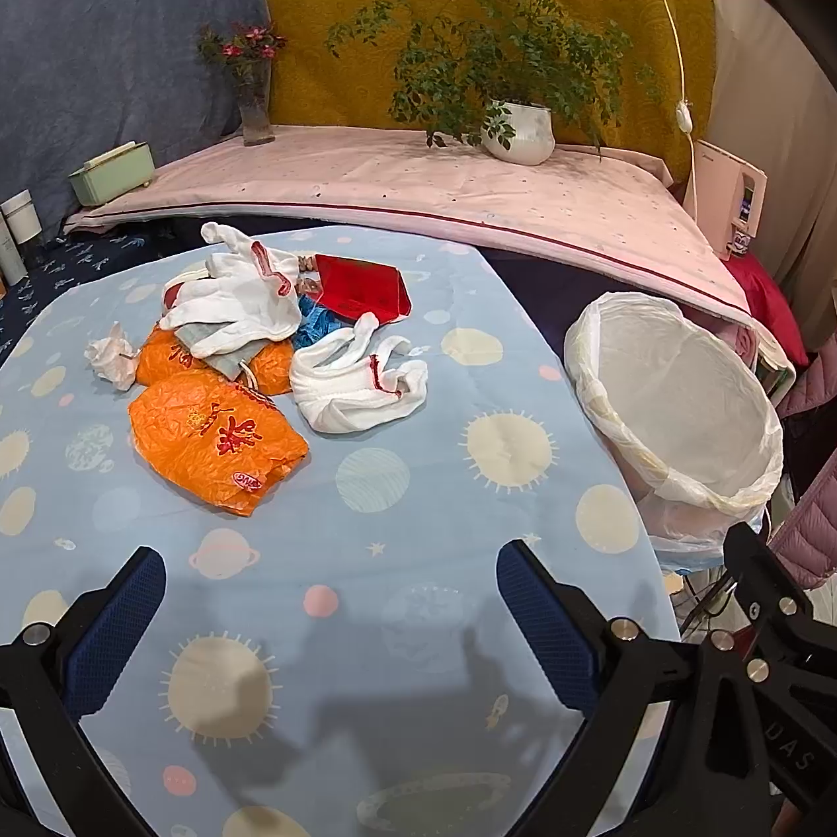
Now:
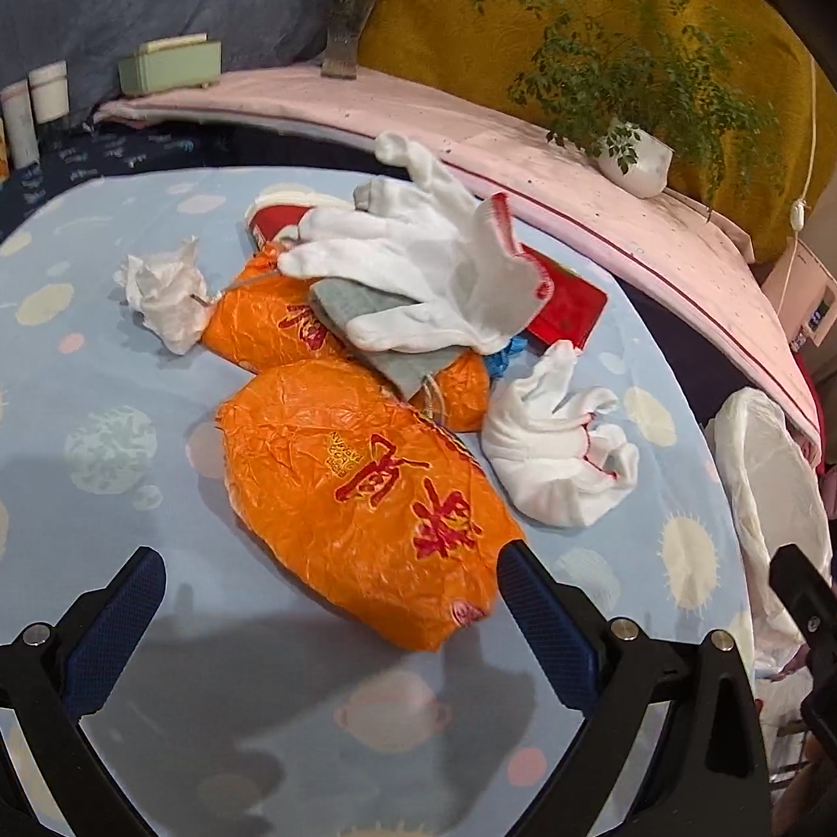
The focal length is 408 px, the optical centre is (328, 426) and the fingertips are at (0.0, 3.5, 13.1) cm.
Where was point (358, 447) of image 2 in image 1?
[205, 411]
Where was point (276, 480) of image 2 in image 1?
[159, 436]
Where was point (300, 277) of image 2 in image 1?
[168, 329]
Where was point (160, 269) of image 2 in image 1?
[97, 343]
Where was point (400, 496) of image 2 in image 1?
[214, 427]
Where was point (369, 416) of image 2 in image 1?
[210, 393]
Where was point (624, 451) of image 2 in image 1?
[410, 374]
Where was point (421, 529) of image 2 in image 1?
[220, 439]
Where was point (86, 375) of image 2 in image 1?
[74, 414]
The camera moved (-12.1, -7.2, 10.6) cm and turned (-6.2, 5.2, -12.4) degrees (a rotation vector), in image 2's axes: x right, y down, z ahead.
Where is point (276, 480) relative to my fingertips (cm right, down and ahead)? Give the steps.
In image 1: (159, 436)
Lens distortion: too large to triangulate
Depth by eye ≈ 15.2 cm
Right of the camera = (x − centre x) × depth / focal length = (276 − 328) × 15.2 / 408 = -1.9 cm
Down from the camera = (y − centre y) × depth / focal length = (480 − 426) × 15.2 / 408 = 2.0 cm
From the fingertips = (right, down, depth) − fingertips = (-1.9, 2.0, 15.2) − (0.0, 3.5, 13.1) = (-1.9, -1.5, 2.1) cm
Would closing now pinch that exact spot? no
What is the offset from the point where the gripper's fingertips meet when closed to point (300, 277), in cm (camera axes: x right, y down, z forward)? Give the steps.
In image 1: (168, 329)
Lens distortion: too large to triangulate
Depth by eye ≈ 18.2 cm
Right of the camera ≈ -1.3 cm
Down from the camera ≈ -7.0 cm
From the fingertips = (right, down, depth) − fingertips = (-1.3, -7.0, 18.2) − (0.0, 3.5, 13.1) = (-1.3, -10.5, 5.1) cm
Would closing now pinch that exact spot? no
